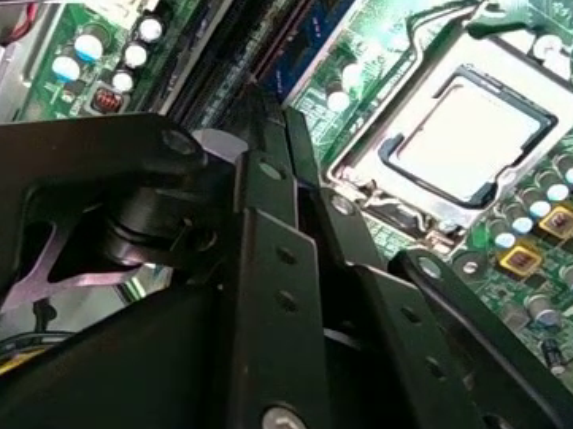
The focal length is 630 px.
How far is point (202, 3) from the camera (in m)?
0.17
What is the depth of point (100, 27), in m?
0.17
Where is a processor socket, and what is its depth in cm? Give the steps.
Position in the image: (481, 112)
Opposite edges: (402, 203), (528, 56)
Size in the image = √((528 − 402)² + (203 − 56)²) = 194 px
Real size ≈ 5.5 cm
Depth = focal length × real size / size in the image = 630 × 5.5 / 194 = 17.9 cm
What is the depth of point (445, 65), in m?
0.17
